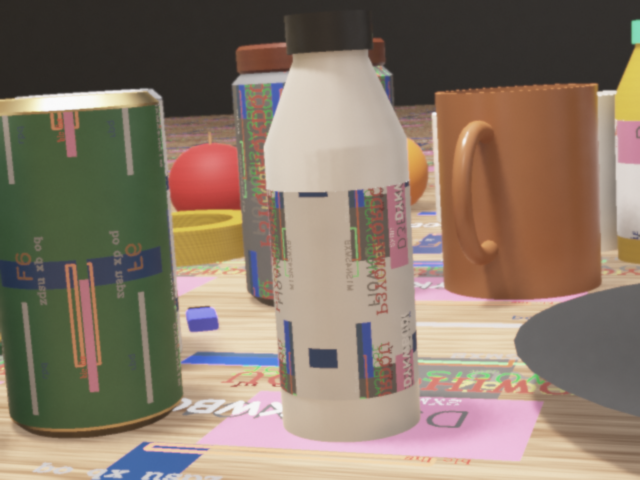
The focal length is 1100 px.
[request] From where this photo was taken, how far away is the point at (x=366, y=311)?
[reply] 36.8 centimeters
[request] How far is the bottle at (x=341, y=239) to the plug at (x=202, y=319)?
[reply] 20.1 centimeters
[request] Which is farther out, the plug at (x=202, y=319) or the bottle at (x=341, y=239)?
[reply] the plug
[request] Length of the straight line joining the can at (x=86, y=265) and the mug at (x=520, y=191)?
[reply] 26.4 centimeters
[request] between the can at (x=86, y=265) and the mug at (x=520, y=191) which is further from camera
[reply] the mug
